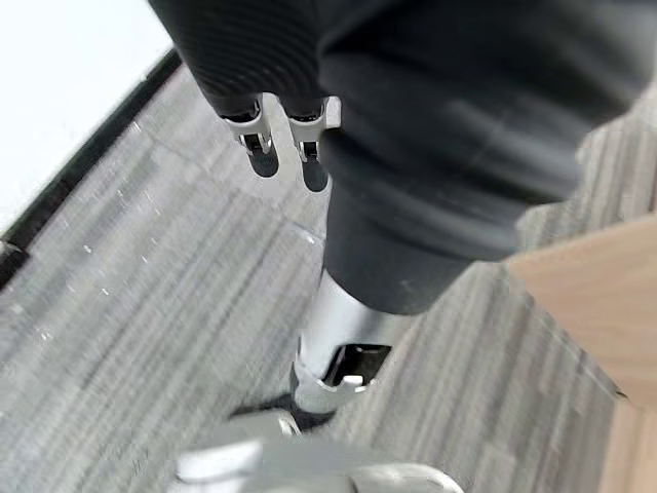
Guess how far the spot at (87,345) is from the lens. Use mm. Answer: 532 mm
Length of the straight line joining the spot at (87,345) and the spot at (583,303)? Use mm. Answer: 873 mm
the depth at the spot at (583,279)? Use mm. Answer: 568 mm
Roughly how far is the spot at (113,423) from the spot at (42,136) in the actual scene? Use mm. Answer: 450 mm
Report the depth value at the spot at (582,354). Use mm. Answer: 707 mm
